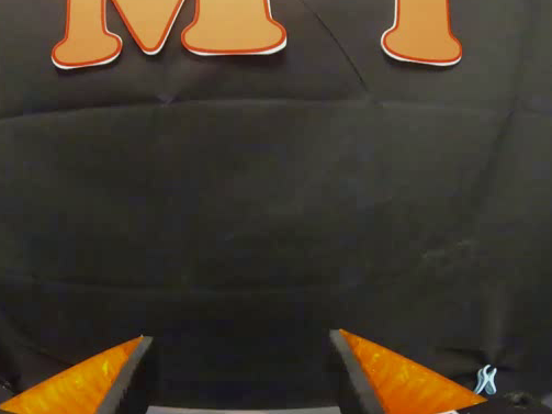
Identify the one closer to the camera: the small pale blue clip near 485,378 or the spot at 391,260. The spot at 391,260.
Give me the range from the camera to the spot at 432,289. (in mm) About 685 mm.
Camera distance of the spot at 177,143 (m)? About 0.514 m.
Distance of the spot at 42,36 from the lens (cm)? About 41.3 cm.
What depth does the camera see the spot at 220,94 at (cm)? About 49.2 cm.
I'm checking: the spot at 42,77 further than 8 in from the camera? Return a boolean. True
